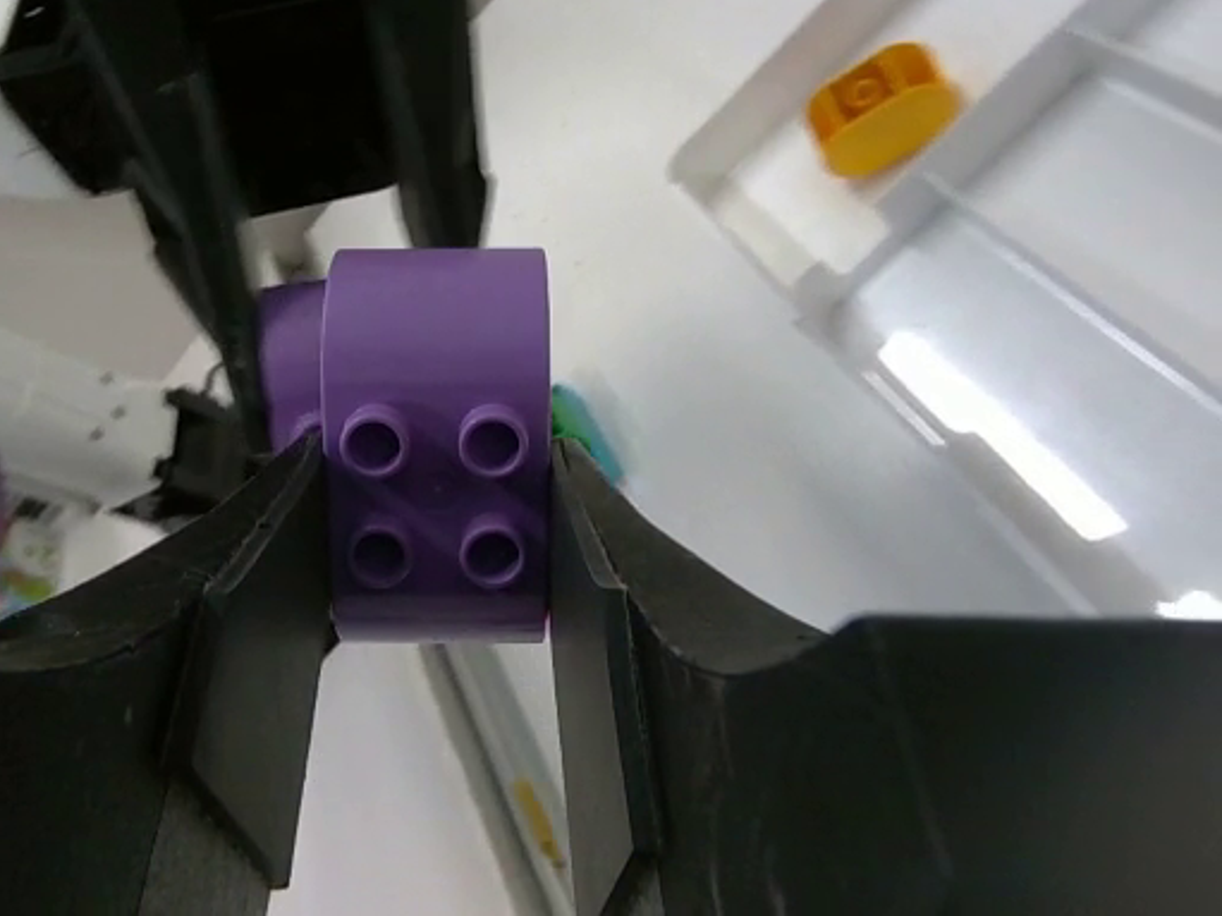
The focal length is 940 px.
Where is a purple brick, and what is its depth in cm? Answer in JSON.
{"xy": [434, 450], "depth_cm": 12.9}
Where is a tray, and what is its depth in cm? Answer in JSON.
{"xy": [744, 226], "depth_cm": 50.2}
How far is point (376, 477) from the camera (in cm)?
12.6
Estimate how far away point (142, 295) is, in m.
0.84
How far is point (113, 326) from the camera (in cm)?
85.0
